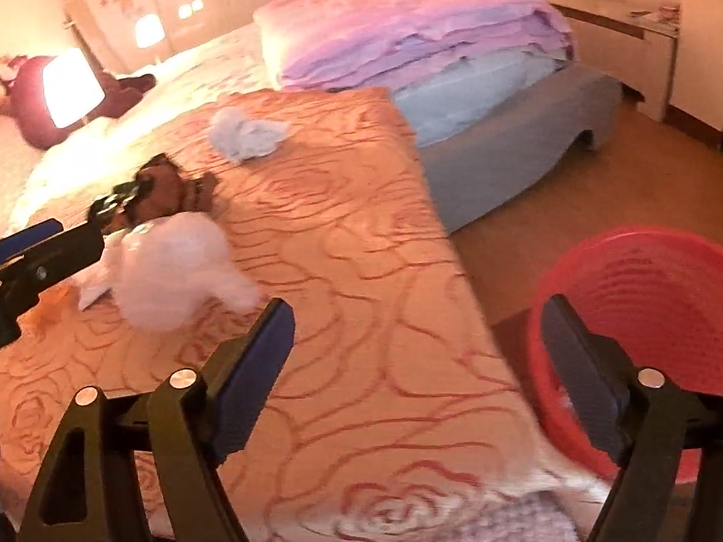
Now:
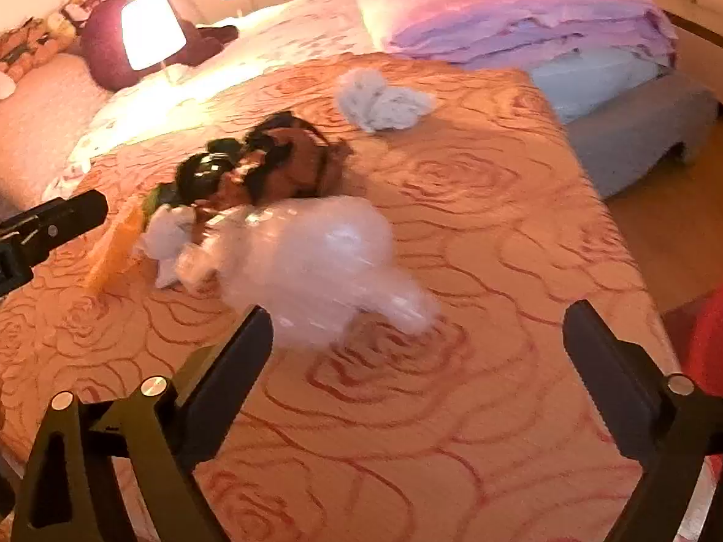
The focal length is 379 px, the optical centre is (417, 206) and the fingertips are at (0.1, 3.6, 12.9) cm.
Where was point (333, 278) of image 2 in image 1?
[178, 275]
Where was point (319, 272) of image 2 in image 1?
[168, 271]
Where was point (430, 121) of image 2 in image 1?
[287, 146]
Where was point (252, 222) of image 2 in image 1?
[125, 239]
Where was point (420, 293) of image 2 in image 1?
[245, 281]
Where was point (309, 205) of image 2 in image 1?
[161, 221]
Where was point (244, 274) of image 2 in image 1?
[122, 282]
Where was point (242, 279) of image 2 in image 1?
[121, 286]
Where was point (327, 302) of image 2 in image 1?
[175, 294]
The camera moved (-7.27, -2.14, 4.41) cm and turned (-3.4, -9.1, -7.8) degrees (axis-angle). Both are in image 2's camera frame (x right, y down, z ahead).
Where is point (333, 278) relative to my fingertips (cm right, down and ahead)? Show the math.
Same point in image 1: (178, 275)
Lens distortion: too large to triangulate
Estimated depth ≈ 15.9 cm
Right of the camera ≈ -3.7 cm
Down from the camera ≈ 3.1 cm
Offset = (right, down, depth) - fingertips = (-3.7, 3.1, 15.9) - (0.1, 3.6, 12.9) = (-3.8, -0.5, 3.0) cm
Between the fingers? no
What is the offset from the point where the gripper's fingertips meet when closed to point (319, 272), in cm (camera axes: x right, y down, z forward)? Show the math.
Same point in image 1: (168, 271)
Lens distortion: too large to triangulate
Estimated depth ≈ 15.7 cm
Right of the camera ≈ -4.2 cm
Down from the camera ≈ 2.8 cm
Offset = (right, down, depth) - fingertips = (-4.2, 2.8, 15.7) - (0.1, 3.6, 12.9) = (-4.3, -0.8, 2.8) cm
Between the fingers? no
